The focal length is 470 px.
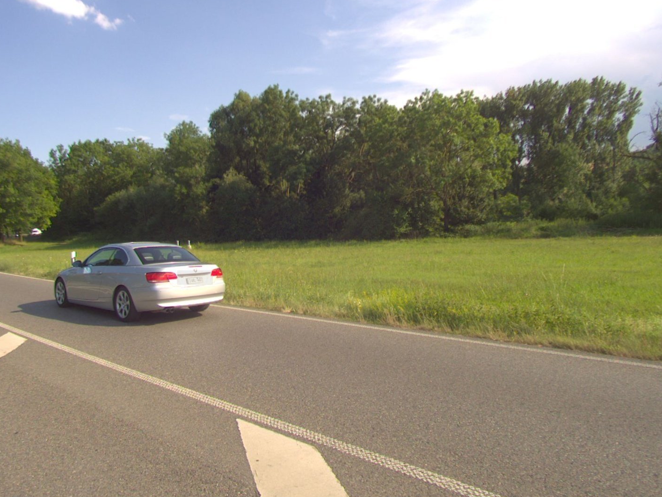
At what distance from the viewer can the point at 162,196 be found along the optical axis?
233 ft

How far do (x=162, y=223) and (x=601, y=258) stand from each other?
56.6 m

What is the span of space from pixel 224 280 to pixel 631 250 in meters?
23.9

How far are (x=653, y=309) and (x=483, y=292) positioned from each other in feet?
11.6

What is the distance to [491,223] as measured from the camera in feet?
139

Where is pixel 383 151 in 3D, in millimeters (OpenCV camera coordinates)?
(4650, -8426, 41879)

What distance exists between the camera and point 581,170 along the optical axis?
4410 cm

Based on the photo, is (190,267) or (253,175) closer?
(190,267)

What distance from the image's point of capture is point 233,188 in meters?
55.2

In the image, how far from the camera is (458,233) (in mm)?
42264

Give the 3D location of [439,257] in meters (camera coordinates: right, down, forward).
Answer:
(6.00, 0.47, 26.80)

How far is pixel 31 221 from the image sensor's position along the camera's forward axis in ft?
217

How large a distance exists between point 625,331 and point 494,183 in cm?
3678

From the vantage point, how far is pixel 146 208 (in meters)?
66.0

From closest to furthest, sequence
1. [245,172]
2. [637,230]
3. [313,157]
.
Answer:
1. [637,230]
2. [313,157]
3. [245,172]

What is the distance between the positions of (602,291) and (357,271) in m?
9.29

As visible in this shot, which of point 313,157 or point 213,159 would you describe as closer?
point 313,157

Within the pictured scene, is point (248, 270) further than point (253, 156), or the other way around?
point (253, 156)

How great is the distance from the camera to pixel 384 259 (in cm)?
2696

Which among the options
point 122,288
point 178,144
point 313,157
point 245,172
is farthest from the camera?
point 245,172

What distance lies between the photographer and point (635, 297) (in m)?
11.0

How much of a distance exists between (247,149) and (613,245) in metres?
41.7

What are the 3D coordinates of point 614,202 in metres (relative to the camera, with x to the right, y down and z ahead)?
(24.00, -3.86, 41.99)
